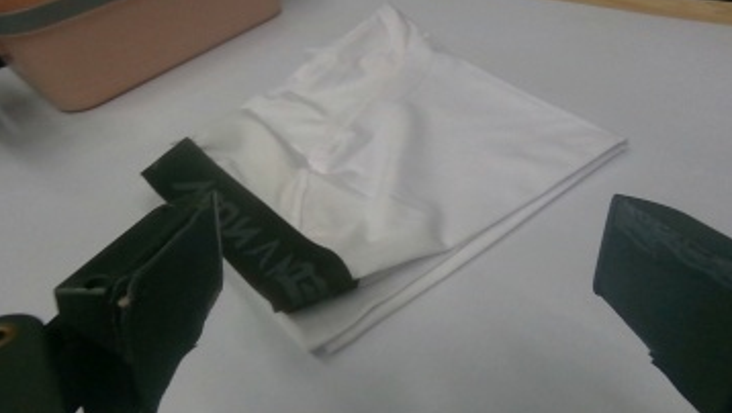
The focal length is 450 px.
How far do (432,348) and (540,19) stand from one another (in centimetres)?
32.7

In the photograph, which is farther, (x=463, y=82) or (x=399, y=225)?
(x=463, y=82)

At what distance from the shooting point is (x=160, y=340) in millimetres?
68

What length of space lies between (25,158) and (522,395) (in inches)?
14.73

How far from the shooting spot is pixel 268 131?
0.29m

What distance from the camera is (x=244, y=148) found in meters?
0.28

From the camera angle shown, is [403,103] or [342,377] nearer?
[342,377]

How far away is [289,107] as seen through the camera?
320 millimetres

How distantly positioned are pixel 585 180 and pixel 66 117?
401mm

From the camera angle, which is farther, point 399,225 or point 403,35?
point 403,35

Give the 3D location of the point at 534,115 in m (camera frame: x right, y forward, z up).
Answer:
(0.109, 0.285, 0.059)

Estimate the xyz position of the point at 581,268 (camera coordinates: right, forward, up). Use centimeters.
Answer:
(9.9, 20.5, -2.8)

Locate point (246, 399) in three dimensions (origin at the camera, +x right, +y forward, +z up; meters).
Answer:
(-0.049, 0.183, -0.079)

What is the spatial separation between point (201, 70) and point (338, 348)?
0.31 m

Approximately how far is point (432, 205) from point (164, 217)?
17.4 cm

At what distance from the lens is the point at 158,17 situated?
0.38 m

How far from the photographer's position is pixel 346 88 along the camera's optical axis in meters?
0.33

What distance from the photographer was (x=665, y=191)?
0.755 feet

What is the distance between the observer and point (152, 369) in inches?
2.62

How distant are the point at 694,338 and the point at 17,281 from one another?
0.996 ft

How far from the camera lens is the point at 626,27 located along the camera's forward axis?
35.8 cm

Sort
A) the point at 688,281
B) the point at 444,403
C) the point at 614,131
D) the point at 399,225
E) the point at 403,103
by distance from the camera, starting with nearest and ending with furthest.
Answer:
the point at 688,281
the point at 444,403
the point at 399,225
the point at 614,131
the point at 403,103

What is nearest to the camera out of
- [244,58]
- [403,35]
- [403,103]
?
[403,103]
